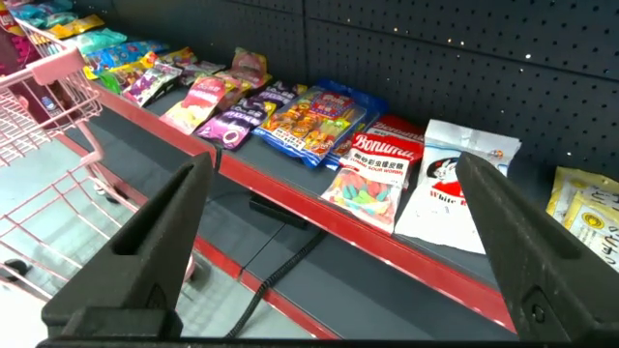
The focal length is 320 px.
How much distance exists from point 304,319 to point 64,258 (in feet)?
2.88

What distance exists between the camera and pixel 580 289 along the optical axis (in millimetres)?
70

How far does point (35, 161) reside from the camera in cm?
148.3

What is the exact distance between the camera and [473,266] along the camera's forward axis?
44.5cm

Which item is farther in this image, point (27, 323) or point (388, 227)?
point (27, 323)

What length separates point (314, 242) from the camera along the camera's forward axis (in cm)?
96.0

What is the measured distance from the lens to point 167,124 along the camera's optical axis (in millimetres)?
713

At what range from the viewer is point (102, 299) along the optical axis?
6.7 centimetres

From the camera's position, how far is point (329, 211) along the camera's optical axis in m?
0.53

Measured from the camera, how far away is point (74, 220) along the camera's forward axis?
121.1 cm

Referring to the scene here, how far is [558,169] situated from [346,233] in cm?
39.3

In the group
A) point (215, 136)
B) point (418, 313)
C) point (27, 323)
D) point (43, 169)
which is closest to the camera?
point (215, 136)

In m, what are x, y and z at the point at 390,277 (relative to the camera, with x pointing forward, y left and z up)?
(0.873, -0.218, -0.282)

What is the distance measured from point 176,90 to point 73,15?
0.80m

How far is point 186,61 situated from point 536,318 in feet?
3.42

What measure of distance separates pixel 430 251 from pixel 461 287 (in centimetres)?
6.2

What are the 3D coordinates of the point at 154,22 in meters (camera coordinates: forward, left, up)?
(1.041, 0.512, 0.500)

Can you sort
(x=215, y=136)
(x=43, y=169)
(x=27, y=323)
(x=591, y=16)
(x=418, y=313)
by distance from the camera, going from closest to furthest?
(x=591, y=16)
(x=215, y=136)
(x=418, y=313)
(x=27, y=323)
(x=43, y=169)

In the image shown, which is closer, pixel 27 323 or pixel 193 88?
pixel 193 88

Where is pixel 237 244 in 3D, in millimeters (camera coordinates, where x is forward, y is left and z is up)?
(986, 224, -214)

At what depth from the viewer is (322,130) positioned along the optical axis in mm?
617

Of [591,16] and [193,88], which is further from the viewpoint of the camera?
[193,88]

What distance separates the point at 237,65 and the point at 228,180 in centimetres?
42.7
